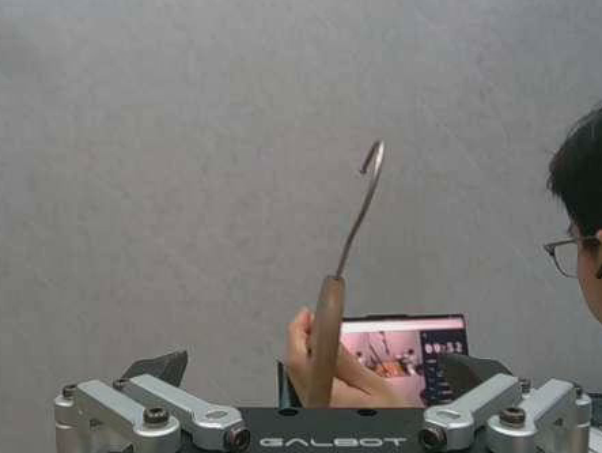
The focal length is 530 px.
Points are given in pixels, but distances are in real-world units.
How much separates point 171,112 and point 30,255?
0.455 m

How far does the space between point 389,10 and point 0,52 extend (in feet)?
2.987

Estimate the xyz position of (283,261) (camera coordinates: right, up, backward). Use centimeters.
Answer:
(-4.2, -8.4, -125.0)

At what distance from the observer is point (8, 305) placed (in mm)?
1169

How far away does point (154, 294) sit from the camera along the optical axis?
121.1cm

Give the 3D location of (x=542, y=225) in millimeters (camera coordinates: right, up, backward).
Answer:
(601, 3, -1333)

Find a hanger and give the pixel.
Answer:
(328, 332)

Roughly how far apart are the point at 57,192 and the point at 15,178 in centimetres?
9.7

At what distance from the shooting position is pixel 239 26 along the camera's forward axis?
4.127ft

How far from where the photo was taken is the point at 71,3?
1212 mm

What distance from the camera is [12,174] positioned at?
118.2 centimetres

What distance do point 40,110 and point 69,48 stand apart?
0.159 m

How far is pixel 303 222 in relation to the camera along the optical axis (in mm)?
1260

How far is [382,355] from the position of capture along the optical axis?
107.9cm

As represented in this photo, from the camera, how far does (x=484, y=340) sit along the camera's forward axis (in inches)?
51.51

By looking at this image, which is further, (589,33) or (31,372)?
(589,33)
